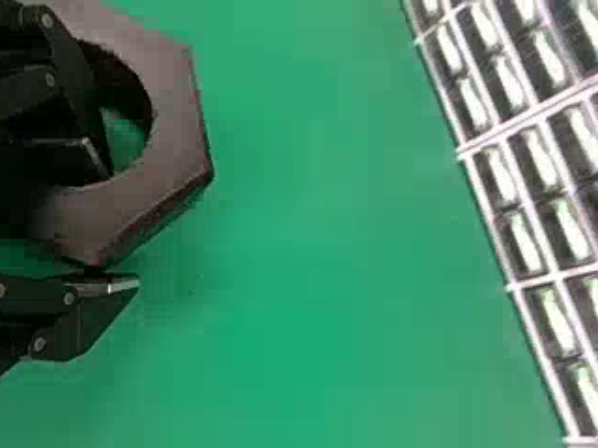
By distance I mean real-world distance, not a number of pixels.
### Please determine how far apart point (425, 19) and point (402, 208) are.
Looks like 27.2 centimetres.

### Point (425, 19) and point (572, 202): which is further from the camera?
That's point (425, 19).

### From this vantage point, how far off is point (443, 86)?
Depth: 49.2 centimetres.

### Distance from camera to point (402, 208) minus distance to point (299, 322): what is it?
Depth difference is 9.7 centimetres.

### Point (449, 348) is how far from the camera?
About 36.9 centimetres.

